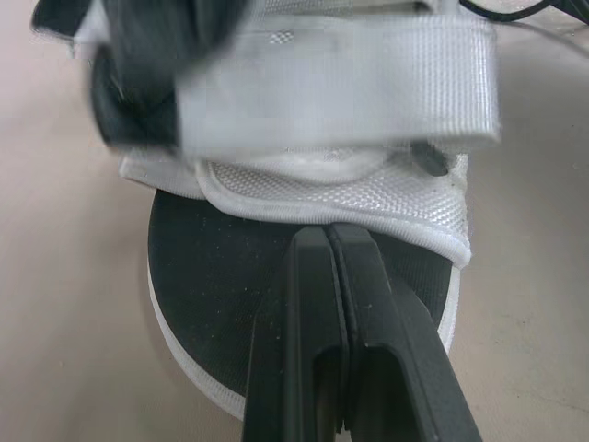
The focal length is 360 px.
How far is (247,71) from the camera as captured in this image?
80 mm

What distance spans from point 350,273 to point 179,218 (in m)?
0.067

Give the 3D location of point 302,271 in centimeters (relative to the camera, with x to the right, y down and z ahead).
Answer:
(0.1, 0.9, 6.6)

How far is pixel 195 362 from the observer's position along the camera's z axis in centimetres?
9.0

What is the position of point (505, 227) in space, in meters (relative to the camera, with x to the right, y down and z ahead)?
(0.060, 0.003, 0.105)

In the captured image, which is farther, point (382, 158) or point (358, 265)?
point (382, 158)

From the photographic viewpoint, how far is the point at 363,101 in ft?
0.261

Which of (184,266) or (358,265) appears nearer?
(358,265)

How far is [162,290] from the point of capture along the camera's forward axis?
0.102 metres

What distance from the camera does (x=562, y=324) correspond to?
0.285 ft

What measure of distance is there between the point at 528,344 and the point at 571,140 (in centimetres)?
8.7

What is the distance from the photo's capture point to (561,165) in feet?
0.403

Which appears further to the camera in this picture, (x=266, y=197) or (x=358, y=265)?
(x=266, y=197)

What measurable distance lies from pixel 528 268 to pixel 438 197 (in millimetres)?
30

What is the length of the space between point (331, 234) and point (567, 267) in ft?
0.219

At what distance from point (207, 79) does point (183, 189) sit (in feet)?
0.148

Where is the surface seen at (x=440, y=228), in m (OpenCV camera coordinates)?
(0.037, 0.002, 0.095)

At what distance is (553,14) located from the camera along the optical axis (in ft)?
0.681

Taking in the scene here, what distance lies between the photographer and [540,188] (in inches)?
4.56

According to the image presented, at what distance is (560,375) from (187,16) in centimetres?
10.6

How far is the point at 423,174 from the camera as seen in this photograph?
0.101 metres
